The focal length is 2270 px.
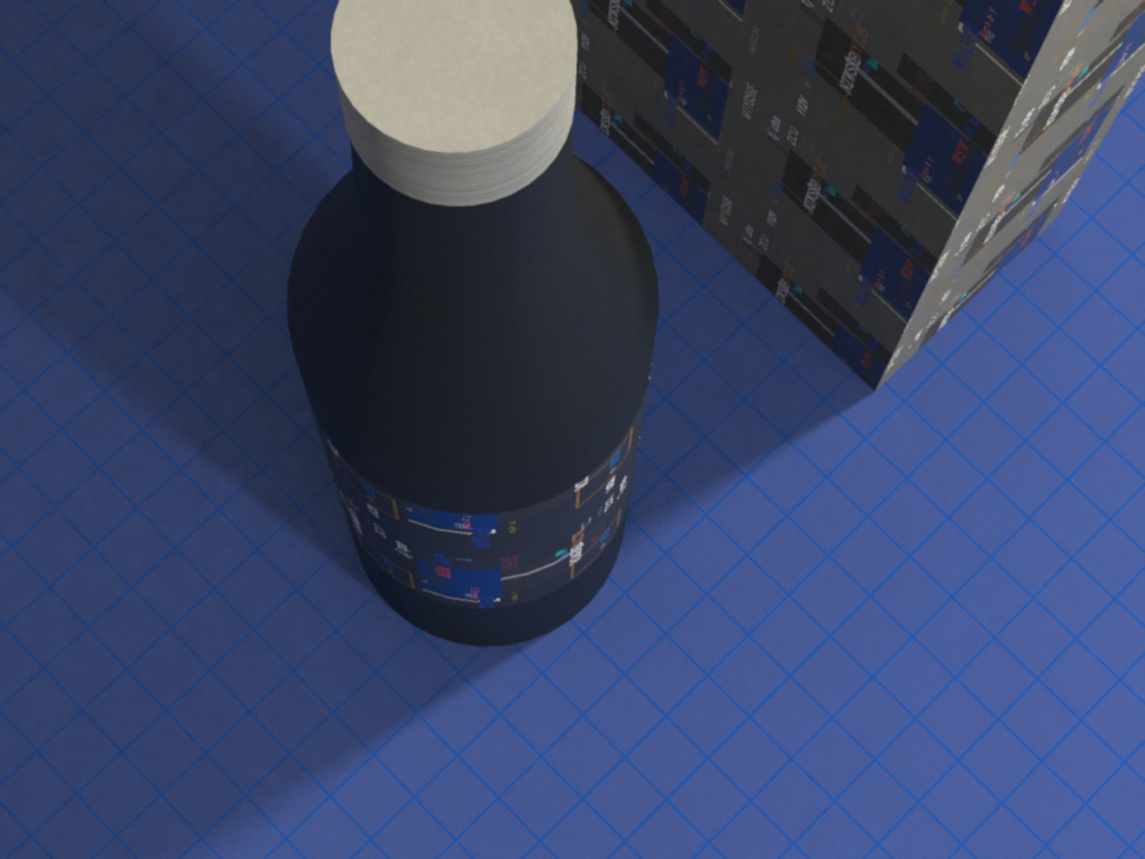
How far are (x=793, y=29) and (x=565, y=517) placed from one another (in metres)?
0.10

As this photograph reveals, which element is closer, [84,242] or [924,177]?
[924,177]

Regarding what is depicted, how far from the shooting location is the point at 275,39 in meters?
0.53

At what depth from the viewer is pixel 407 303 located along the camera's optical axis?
0.33 m

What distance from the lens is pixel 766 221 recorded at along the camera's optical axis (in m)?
0.48

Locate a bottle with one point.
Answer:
(473, 320)

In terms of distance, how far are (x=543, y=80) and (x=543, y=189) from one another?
0.081ft

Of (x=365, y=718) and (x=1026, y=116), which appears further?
(x=365, y=718)

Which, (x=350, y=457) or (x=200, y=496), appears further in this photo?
(x=200, y=496)

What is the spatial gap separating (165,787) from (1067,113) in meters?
0.23

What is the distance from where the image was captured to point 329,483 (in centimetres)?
49.9

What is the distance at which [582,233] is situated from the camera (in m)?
0.33

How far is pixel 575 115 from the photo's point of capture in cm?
52.5

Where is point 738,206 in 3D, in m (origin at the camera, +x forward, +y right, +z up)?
(0.490, 0.036, 0.048)

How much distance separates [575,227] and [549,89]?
0.179 ft

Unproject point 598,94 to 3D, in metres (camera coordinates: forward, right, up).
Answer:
(0.507, 0.006, 0.075)

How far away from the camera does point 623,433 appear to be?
0.38 m

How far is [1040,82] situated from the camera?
36.4cm
